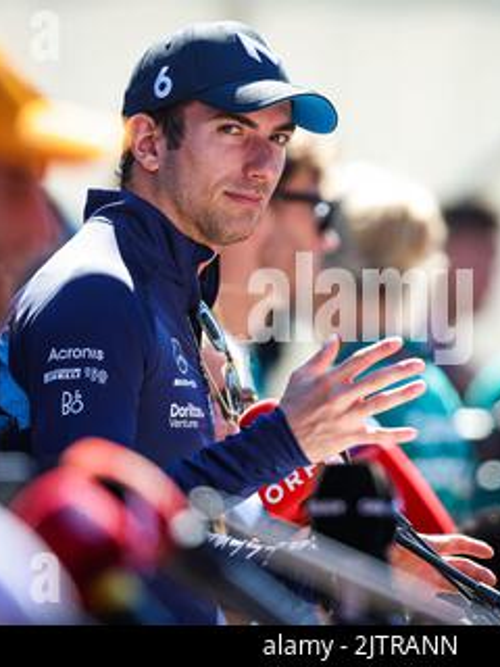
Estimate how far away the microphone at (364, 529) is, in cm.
536.3
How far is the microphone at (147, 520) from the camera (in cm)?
475.0
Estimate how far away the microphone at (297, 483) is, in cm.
684.0
